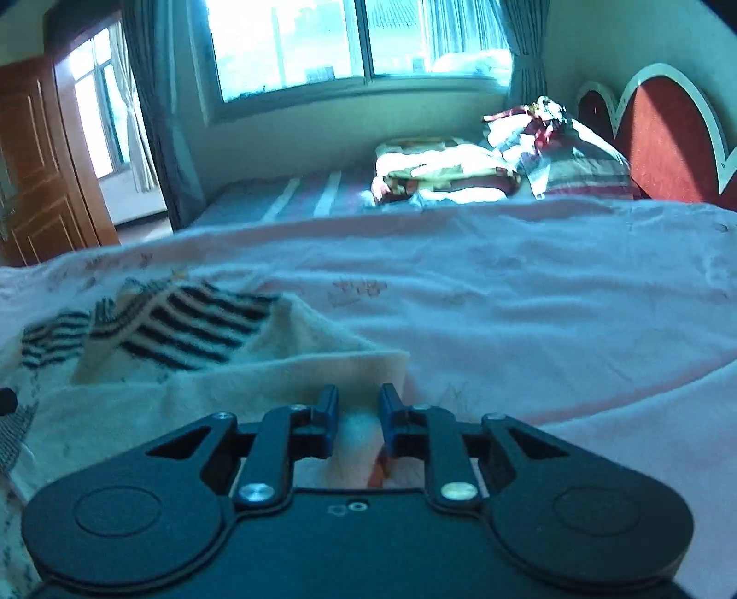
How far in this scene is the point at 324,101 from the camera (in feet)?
4.985

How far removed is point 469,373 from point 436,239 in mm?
168

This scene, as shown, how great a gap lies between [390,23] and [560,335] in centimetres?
197.4

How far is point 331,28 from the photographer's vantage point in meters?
1.396

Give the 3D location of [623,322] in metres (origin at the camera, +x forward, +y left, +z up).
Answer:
(0.197, -0.193, -0.007)

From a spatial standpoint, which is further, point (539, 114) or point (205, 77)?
point (205, 77)

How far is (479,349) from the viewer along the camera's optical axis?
202mm

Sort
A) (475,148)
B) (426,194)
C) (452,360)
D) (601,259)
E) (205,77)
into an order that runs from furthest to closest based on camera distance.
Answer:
1. (205,77)
2. (475,148)
3. (426,194)
4. (601,259)
5. (452,360)

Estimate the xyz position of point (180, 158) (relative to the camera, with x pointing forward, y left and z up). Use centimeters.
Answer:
(155.6, 98.8, 85.1)

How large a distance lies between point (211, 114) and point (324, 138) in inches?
27.24

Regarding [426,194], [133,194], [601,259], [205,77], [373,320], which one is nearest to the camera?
[373,320]

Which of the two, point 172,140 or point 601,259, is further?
point 172,140

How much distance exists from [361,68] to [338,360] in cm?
184.6

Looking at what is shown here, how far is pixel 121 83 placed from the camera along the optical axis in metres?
2.415

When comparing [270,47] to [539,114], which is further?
[270,47]

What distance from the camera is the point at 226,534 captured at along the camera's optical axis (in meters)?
0.046

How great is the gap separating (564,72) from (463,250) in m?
1.881

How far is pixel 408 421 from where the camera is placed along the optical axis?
101 millimetres

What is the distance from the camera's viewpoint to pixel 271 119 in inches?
61.62

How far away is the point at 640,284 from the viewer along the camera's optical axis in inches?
8.92

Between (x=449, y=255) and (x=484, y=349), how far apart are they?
0.117 meters

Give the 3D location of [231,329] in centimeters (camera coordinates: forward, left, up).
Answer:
(24.0, 9.4, -1.2)

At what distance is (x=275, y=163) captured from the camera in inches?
67.05
